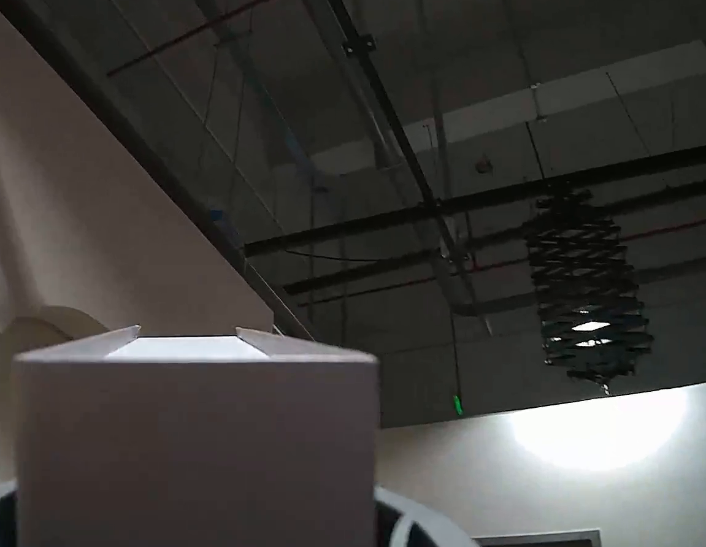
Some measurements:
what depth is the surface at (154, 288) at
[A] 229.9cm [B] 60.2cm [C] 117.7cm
[A]
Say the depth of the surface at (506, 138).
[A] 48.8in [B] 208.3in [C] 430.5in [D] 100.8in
[B]
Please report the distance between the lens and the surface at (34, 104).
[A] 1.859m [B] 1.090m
[A]
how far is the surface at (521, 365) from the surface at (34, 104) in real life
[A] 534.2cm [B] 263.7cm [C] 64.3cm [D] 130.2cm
[A]
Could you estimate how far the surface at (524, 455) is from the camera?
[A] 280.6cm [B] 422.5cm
[B]
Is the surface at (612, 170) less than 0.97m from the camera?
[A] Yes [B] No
[B]
